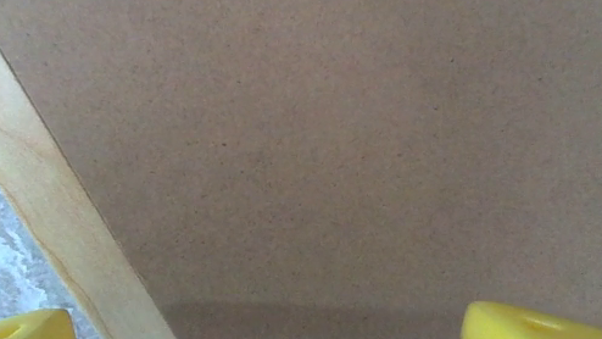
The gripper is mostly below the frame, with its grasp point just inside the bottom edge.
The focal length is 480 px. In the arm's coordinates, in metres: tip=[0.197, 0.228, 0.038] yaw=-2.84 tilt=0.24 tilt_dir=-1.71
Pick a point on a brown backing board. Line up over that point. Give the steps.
Brown backing board: pixel (341, 87)
Spot straight below the gripper: (258, 276)
Offset right in the picture ~ 0.019 m
Offset up in the picture ~ 0.044 m
Picture right, in the arm's axes = (cos(yaw), sin(yaw)) = (cos(-2.84), sin(-2.84)) = (-0.955, -0.297)
Picture up, in the arm's axes = (-sin(yaw), cos(yaw)) = (0.297, -0.955)
Move = offset right * picture right + offset up * picture up = 0.019 * (-0.955, -0.297) + 0.044 * (0.297, -0.955) = (-0.005, -0.048) m
New position = tip + move = (0.197, 0.228) + (-0.005, -0.048) = (0.192, 0.180) m
Length of the move = sqrt((-0.005)**2 + (-0.048)**2) = 0.048 m
Lined up before moving (within 0.02 m)? 0.048 >= 0.02, so no
